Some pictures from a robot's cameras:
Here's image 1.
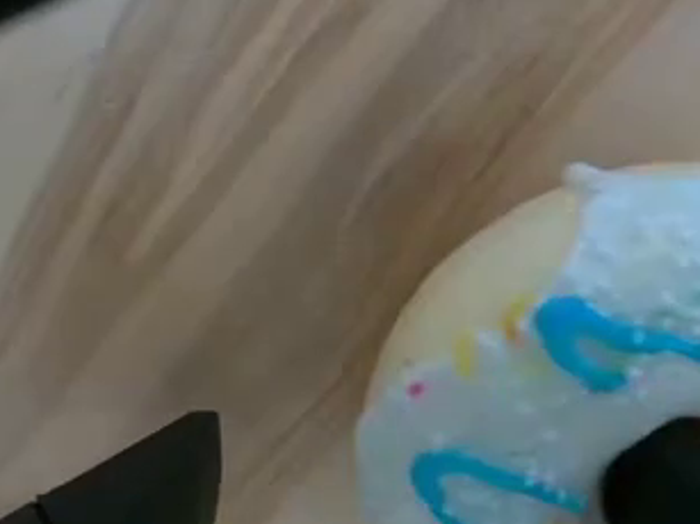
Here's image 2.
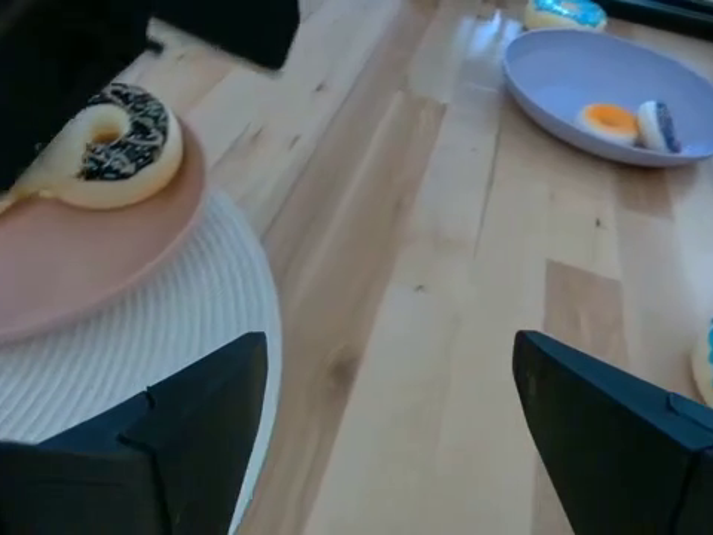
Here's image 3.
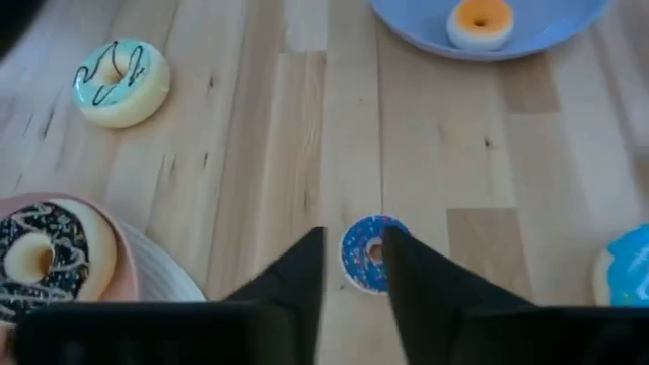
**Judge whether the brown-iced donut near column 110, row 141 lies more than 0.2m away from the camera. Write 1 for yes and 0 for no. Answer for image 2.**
1

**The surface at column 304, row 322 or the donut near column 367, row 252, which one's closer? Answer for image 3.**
The surface at column 304, row 322.

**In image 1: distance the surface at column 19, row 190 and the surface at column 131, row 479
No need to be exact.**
0.05m.

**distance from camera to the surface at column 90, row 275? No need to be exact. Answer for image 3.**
0.20m.

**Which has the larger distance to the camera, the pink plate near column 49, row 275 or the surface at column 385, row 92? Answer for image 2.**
The surface at column 385, row 92.

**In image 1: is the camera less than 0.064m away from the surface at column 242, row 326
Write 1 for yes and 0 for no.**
0

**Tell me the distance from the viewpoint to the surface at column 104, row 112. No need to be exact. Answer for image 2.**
0.27m.

